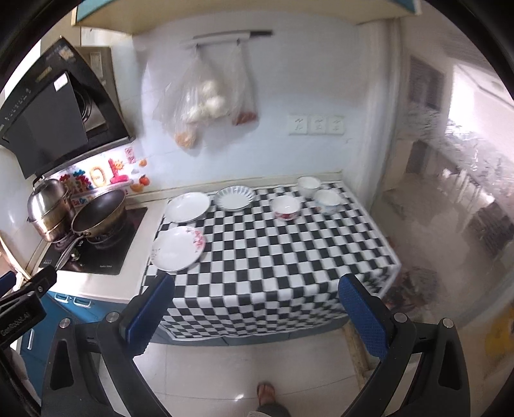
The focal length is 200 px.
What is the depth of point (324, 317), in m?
0.672
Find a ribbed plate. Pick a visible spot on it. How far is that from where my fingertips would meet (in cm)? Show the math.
Where the fingertips would meet: at (256, 272), depth: about 12.9 cm
Ribbed plate: at (234, 197), depth: about 88.7 cm
Ahead = object depth - fingertip depth = 88.7 - 12.9 = 75.8 cm
Right of the fingertips: about -9.1 cm
Down from the fingertips: about -12.6 cm
Straight-line distance = sqrt(ahead^2 + right^2 + down^2) = sqrt(75.8^2 + (-9.1)^2 + (-12.6)^2) = 77.4 cm
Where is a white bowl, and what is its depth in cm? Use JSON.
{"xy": [309, 186], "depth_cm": 87.0}
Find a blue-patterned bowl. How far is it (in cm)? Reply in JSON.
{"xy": [327, 200], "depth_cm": 77.4}
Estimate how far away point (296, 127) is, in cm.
77.0
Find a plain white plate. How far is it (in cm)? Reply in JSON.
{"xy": [188, 207], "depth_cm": 85.6}
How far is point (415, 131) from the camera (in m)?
0.469
